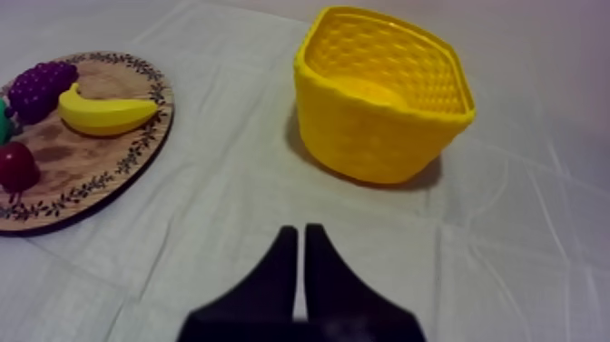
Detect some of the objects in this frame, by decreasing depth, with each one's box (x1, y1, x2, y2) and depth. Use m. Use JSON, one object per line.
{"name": "yellow plastic basket", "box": [294, 6, 475, 184], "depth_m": 0.472}
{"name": "yellow toy banana", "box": [58, 83, 157, 136], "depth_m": 0.312}
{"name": "purple toy grapes", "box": [8, 62, 78, 125], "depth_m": 0.308}
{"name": "round wooden board", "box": [0, 52, 174, 236], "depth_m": 0.290}
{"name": "red toy cherry", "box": [0, 142, 40, 193], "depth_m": 0.250}

